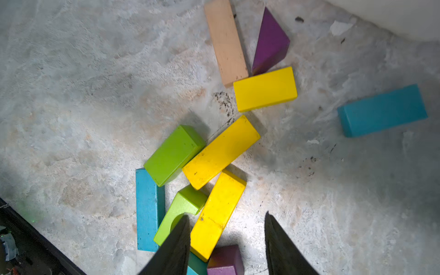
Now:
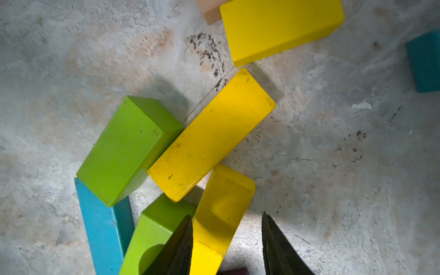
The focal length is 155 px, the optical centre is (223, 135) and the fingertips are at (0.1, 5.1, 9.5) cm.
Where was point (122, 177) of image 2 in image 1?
[169, 170]
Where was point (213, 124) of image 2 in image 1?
[224, 144]
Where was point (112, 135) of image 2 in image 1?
[168, 144]
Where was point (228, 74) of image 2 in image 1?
[235, 115]
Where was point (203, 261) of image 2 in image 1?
[209, 232]
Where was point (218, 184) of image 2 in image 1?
[223, 181]
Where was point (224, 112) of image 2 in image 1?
[231, 138]
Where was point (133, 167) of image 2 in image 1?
[177, 164]
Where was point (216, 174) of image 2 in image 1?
[223, 176]
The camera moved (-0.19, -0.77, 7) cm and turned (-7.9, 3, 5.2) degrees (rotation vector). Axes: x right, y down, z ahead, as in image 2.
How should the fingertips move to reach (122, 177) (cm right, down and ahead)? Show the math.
Match in image 1: (169, 170)
Lens distortion: small
Without the rotation = (169, 170) rotated by (7.9, -3, -5.2) degrees = (164, 154)
Parallax in x = 164 - 122 = 42 px
Pixels from centre = 164 - 223 = -59 px
Depth = (focal length × move right - pixels from centre × move ahead) / parallax = (155 × (-0.19) - (-59) × 7) / 42 = (-29.45 - (-413)) / 42 = 383.55 / 42 = 9.1 cm
Right of the camera ≈ -6.0 cm
Down from the camera ≈ 2.3 cm
Offset = (right, down, depth) - fingertips = (-6.0, 2.3, 9.1) - (0.1, 5.1, 9.5) = (-6.1, -2.8, -0.4) cm
Would closing now pinch that exact spot? no
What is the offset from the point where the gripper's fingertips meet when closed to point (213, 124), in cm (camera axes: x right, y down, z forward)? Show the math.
Match in image 1: (224, 144)
Lens distortion: small
Without the rotation = (224, 144) rotated by (7.9, -3, -5.2) degrees = (216, 123)
Parallax in x = 216 - 213 = 3 px, too small to triangulate
Depth ≈ 9.5 cm
Right of the camera = (x - centre x) × depth / focal length = (213 - 223) × 9.5 / 155 = -0.6 cm
Down from the camera = (y - centre y) × depth / focal length = (124 - 135) × 9.5 / 155 = -0.7 cm
Offset = (right, down, depth) - fingertips = (-0.6, -0.7, 9.5) - (0.1, 5.1, 9.5) = (-0.7, -5.8, 0.0) cm
Would closing now pinch that exact spot? no
